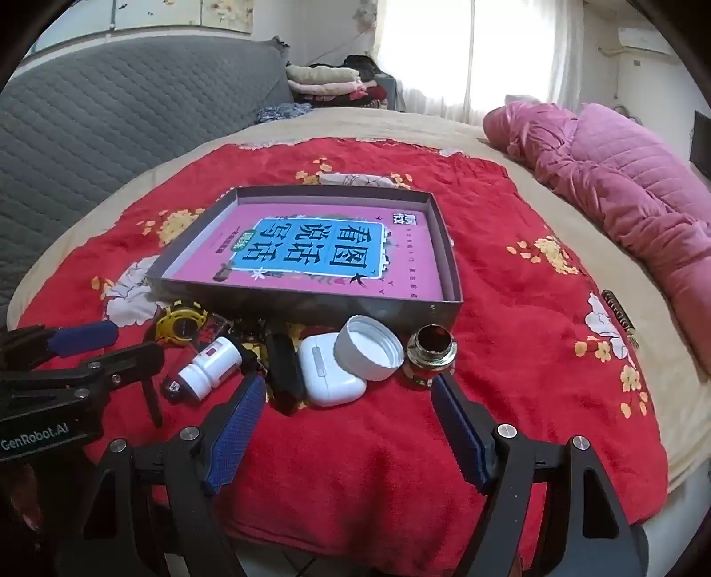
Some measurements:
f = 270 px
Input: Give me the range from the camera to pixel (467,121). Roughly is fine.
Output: about 82in
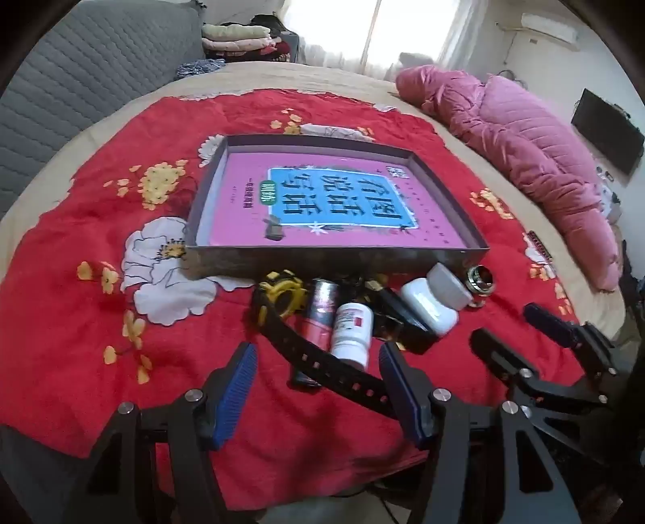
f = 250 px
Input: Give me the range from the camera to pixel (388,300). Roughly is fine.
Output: about 8in
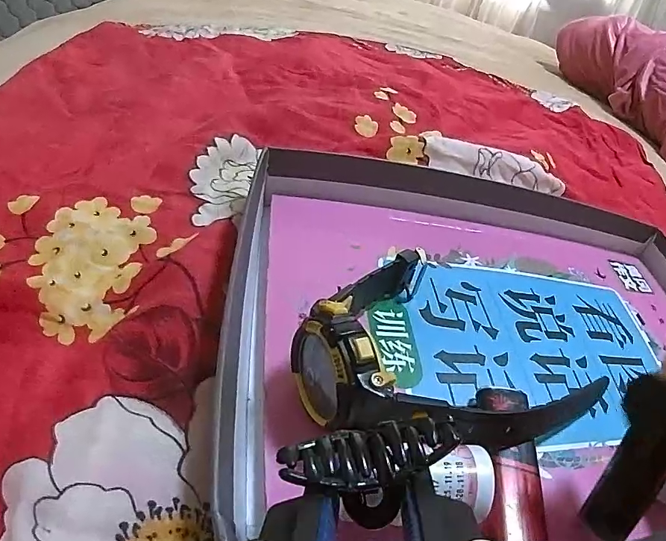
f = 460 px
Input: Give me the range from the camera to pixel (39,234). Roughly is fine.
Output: about 8in
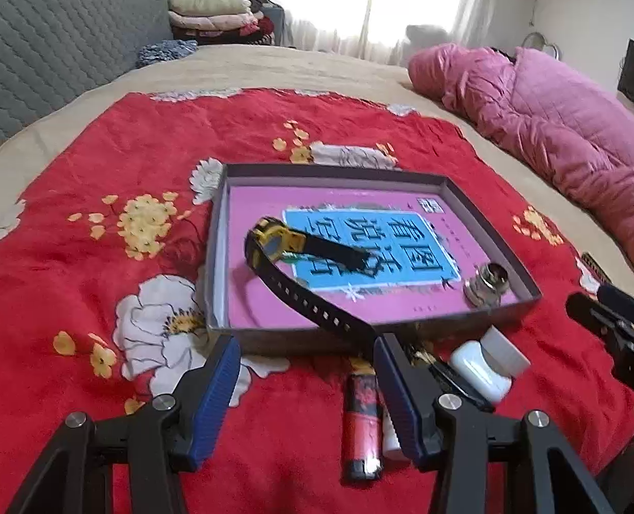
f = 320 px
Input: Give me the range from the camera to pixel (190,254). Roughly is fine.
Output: about 10in
